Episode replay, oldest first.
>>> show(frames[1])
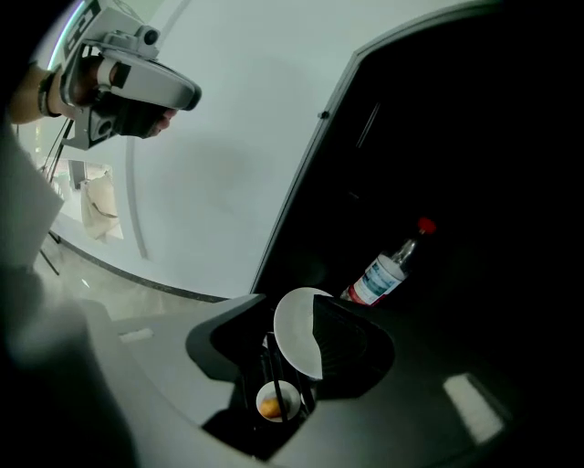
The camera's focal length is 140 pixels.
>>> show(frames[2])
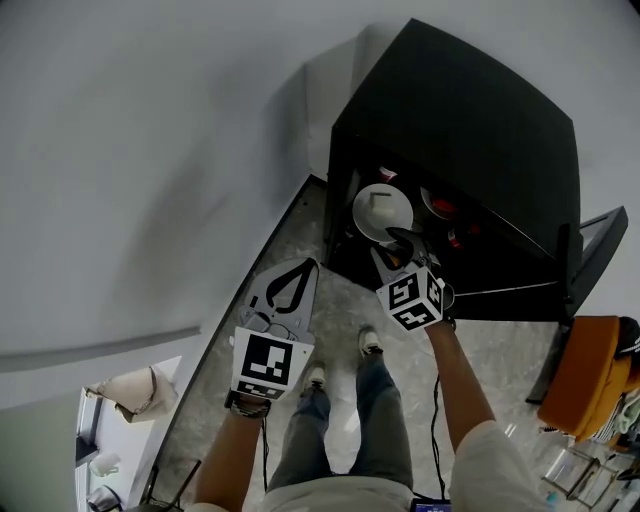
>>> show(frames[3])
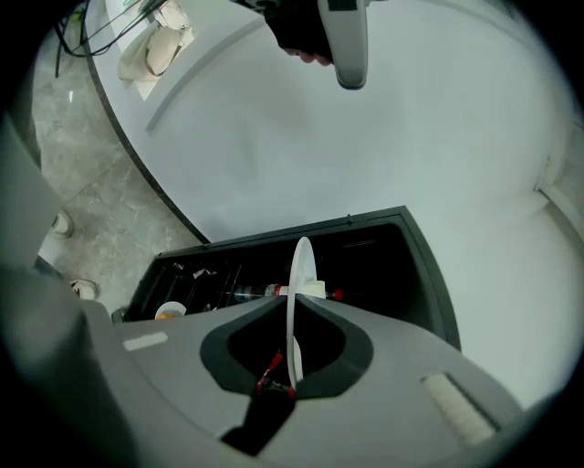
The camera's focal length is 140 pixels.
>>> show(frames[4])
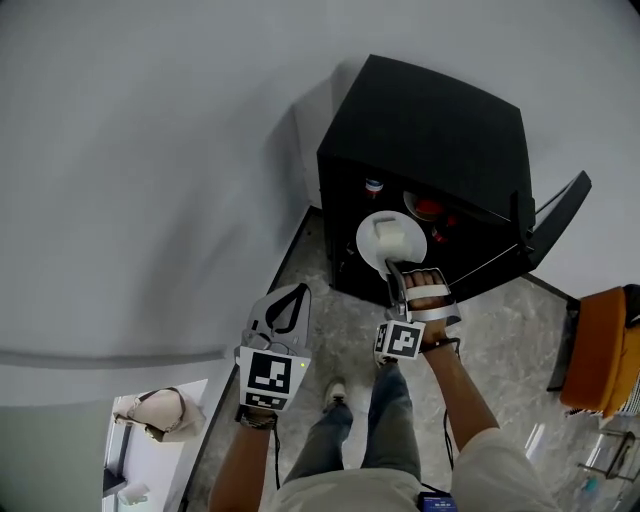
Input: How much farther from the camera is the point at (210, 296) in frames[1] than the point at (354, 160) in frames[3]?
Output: 30.2 centimetres
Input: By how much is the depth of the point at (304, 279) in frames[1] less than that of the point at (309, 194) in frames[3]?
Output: 29.0 centimetres
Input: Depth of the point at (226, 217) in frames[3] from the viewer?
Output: 67.7 centimetres
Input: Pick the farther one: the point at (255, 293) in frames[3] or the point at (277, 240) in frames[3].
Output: The point at (255, 293) in frames[3]
